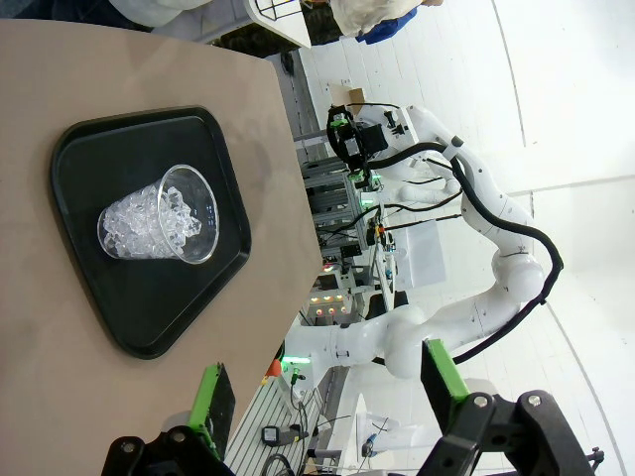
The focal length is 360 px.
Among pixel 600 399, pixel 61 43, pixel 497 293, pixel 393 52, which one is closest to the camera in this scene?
pixel 61 43

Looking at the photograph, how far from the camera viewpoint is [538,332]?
3306 mm

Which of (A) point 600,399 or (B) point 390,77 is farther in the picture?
(B) point 390,77

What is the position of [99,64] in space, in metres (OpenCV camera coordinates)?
(-0.260, -0.222, 0.311)

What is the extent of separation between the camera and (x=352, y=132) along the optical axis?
0.61m

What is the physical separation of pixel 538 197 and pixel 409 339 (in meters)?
3.68

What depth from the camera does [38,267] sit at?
244 millimetres

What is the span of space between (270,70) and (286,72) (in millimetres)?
3236

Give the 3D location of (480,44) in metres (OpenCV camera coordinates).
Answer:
(1.642, -2.253, 3.060)

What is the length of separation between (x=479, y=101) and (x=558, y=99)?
92.6cm

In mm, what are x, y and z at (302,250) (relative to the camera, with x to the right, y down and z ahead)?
(-59, -18, 912)

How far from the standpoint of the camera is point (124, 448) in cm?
8.7

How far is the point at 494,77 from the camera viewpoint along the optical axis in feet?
10.44

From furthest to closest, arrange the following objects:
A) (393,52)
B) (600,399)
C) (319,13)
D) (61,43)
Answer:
(393,52) > (600,399) > (319,13) > (61,43)

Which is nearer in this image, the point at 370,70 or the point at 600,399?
the point at 600,399

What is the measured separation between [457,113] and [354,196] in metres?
1.95

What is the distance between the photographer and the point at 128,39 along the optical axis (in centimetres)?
35.1

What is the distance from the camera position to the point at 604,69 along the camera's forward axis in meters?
2.65

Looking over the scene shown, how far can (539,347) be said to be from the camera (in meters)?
3.10

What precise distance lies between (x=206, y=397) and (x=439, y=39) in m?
4.06

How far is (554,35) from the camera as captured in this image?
271.7 cm

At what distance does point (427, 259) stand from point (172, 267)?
2.40 m

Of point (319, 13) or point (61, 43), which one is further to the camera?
point (319, 13)
